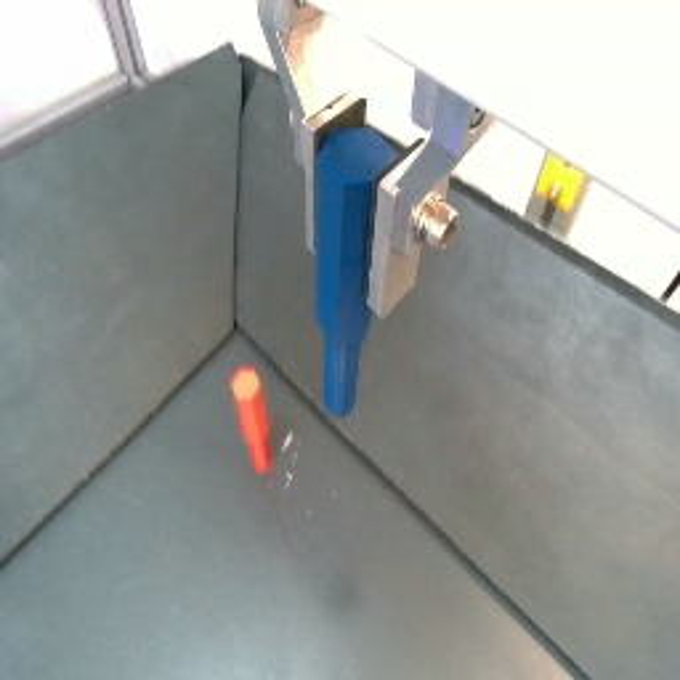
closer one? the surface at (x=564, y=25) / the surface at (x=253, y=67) surface at (x=564, y=25)
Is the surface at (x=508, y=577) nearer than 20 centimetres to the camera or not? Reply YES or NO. NO
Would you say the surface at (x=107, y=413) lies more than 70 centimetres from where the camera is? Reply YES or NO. NO
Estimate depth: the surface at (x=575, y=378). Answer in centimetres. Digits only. 31.8
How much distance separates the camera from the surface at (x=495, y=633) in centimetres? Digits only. 33.3
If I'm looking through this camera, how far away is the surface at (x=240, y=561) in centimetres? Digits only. 35.6
